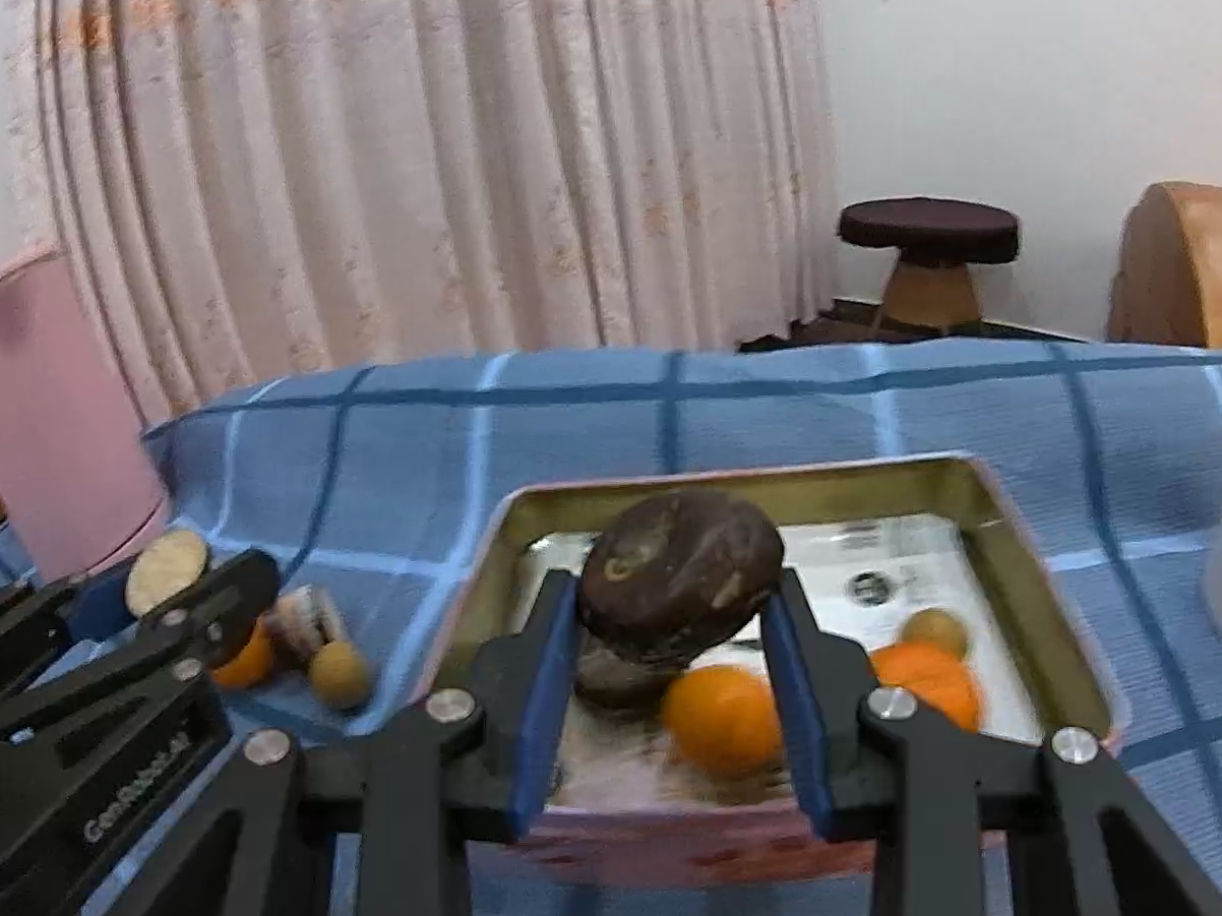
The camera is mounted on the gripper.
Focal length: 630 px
In this photo, of the pink tin at pixel [1061, 630] and the small tan round fruit at pixel [342, 676], the more distant one is the small tan round fruit.
The true width of the dark fruit at pixel [680, 574] is 3.1 cm.
In the real scene, the dark fruit at pixel [680, 574] and the small tan round fruit at pixel [342, 676] are separated by 18.3 cm, point to point.
